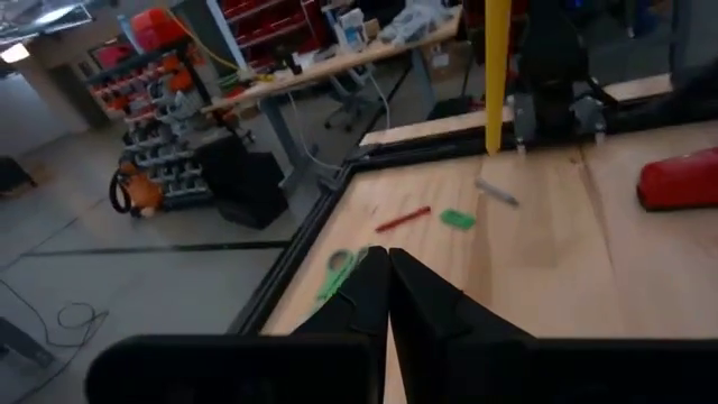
Input: Looking at this photo, is pixel (119, 217) or the red crayon at (404, 218) farther from where the picture was taken?
Output: Pixel (119, 217).
Input: Looking at this photo, is pixel (103, 34) or pixel (470, 227) farther from where the picture was taken?
Output: Pixel (103, 34).
Input: Looking at this photo, is pixel (259, 23) or pixel (224, 128) farther from where the picture was taken?
Output: Pixel (259, 23).
Input: Looking at this photo, is pixel (76, 23) or pixel (651, 182) farther from where the picture was taken?
Output: Pixel (76, 23).
Input: Now find how far pixel (259, 23) is from the red crayon at (404, 218). [metres]
Output: Approx. 4.48 m.
Input: How far is pixel (470, 227) to pixel (224, 128)? [metres]
Output: Approx. 2.25 m.
